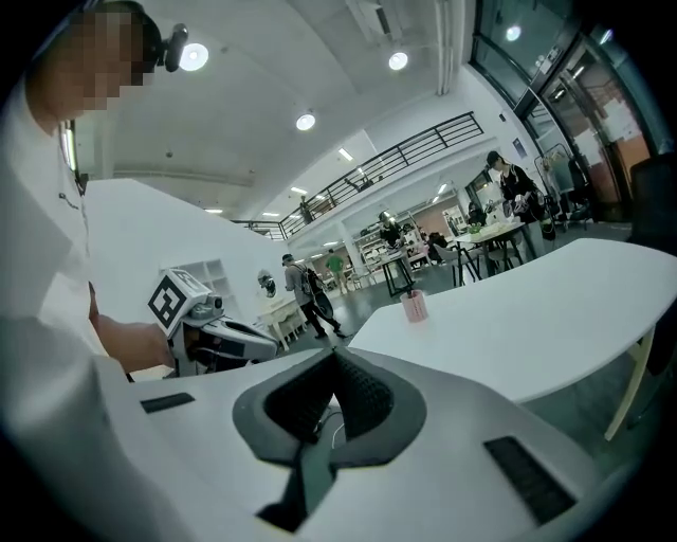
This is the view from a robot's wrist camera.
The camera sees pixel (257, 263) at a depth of 3.21 m.
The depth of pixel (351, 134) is 4.55 m.
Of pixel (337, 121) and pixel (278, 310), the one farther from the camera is pixel (337, 121).
